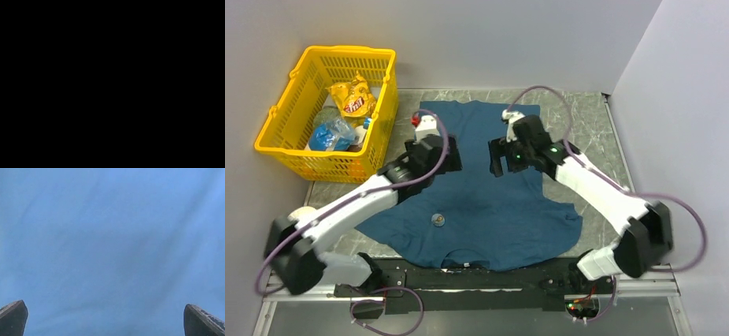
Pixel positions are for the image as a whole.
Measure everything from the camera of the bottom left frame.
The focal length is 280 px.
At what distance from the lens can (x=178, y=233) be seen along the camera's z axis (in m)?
0.365

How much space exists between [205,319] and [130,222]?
9.67 inches

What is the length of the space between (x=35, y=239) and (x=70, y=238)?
40 millimetres

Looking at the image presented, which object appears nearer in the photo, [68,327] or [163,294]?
[68,327]

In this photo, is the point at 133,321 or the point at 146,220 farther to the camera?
the point at 146,220

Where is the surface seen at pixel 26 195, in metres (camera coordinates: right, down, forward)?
(-0.101, -0.066, 0.336)

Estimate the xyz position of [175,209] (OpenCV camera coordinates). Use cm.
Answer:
(8.2, -5.5, 37.2)

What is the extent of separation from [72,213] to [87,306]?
4.42 inches

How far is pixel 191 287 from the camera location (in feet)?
1.160

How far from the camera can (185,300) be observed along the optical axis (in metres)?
0.348

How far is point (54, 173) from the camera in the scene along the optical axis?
1.141 ft

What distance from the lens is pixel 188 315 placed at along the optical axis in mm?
141

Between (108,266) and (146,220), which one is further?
(146,220)

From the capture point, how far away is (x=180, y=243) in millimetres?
363

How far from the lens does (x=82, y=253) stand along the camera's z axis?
332 mm

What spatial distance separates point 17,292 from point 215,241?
0.850 feet

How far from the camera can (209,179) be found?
1.288ft

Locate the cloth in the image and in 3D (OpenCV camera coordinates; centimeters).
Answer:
(116, 210), at (0.5, -5.1, 35.3)
